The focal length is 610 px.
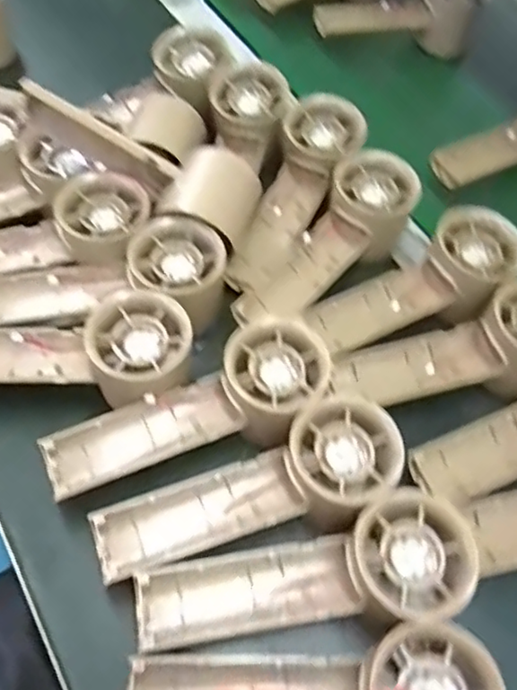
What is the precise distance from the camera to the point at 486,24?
57.2 centimetres

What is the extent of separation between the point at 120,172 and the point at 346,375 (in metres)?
0.193

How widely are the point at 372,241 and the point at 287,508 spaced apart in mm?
191

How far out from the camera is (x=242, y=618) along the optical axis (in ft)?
0.976

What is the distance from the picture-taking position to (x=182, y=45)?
1.547ft

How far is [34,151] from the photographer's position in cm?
41.0

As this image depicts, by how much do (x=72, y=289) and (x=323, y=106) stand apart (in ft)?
0.722

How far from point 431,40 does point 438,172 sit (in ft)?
0.637

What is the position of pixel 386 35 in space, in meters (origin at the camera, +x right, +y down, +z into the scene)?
(0.127, -0.306, 0.599)

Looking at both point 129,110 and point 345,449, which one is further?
point 129,110

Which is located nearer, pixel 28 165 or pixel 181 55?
pixel 28 165

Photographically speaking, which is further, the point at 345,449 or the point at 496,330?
the point at 496,330

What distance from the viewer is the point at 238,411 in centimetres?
33.7

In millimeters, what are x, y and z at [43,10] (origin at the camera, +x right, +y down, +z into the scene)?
(-263, -409, 740)

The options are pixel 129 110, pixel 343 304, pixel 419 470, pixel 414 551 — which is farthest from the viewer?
pixel 129 110

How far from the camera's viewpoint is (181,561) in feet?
0.977

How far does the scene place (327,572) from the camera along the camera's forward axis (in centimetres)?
30.0

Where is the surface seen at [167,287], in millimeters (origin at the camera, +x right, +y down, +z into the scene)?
(-54, -34, 363)

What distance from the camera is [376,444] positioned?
31.9 centimetres

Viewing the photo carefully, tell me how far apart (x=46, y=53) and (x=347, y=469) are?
0.690 meters

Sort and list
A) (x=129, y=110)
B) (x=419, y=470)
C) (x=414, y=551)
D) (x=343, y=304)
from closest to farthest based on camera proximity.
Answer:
(x=414, y=551)
(x=419, y=470)
(x=343, y=304)
(x=129, y=110)

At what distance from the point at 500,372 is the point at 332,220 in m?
0.146

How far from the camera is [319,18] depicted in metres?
0.558
